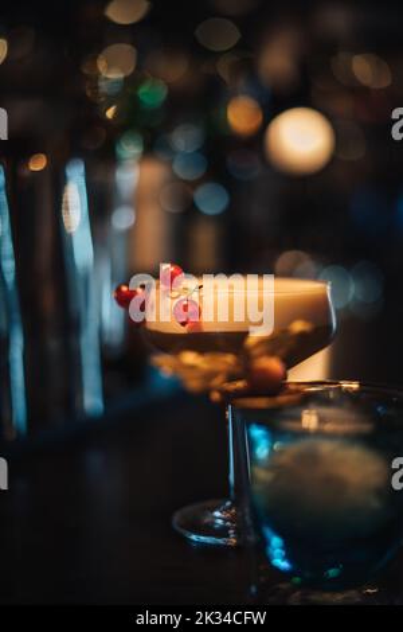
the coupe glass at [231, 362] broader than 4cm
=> yes
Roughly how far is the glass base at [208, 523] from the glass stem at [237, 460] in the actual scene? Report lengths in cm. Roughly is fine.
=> I'd say 8cm.
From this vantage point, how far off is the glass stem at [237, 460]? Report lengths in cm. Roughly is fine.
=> The depth is 64cm.
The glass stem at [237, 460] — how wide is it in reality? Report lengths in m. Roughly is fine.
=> About 0.01m across.
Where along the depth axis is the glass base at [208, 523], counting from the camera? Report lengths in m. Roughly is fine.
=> 0.71m or so.
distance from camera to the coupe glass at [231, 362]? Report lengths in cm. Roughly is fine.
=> The coupe glass at [231, 362] sits about 77cm away.
